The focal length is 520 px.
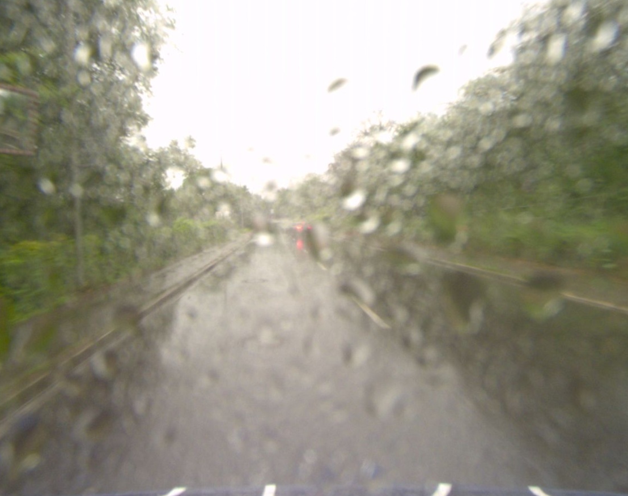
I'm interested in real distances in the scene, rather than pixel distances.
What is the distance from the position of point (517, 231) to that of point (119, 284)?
11.9 metres

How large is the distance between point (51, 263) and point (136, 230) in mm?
4493

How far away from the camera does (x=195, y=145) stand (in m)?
16.6

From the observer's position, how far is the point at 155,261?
16.7 m

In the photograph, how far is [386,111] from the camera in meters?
45.8

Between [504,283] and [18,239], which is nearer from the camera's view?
[18,239]

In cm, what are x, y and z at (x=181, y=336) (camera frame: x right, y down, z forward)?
(-205, 132, 772)

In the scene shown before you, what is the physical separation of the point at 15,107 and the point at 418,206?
34.4 meters

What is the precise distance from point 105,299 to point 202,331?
372cm

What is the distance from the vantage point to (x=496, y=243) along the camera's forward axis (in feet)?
56.0

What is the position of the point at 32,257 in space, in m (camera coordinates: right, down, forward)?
(-4.73, 0.15, 8.23)

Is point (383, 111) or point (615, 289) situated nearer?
point (615, 289)

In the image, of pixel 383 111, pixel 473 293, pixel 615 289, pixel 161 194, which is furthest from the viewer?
pixel 383 111

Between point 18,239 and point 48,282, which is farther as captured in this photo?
point 18,239

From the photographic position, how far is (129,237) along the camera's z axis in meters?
14.0

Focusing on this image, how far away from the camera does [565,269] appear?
13410mm

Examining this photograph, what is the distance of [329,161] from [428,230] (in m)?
41.4

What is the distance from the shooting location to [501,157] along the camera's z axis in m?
20.3

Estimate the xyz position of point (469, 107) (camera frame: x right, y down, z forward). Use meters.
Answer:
(7.37, -6.84, 25.39)

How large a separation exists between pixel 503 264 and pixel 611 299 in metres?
5.93

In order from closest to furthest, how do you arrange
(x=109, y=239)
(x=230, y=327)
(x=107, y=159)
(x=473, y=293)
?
(x=230, y=327) < (x=107, y=159) < (x=109, y=239) < (x=473, y=293)

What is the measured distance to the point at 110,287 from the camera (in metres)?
11.5

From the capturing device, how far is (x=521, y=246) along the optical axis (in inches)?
620
